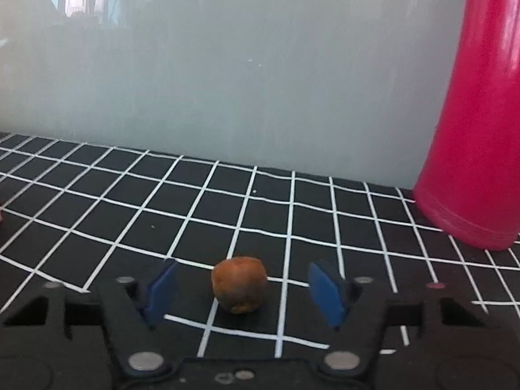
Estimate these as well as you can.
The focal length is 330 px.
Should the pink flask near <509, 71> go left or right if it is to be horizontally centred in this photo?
left
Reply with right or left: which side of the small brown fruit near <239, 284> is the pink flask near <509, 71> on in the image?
right
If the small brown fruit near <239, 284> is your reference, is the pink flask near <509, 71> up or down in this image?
up
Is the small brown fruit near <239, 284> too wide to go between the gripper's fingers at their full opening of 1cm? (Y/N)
Y
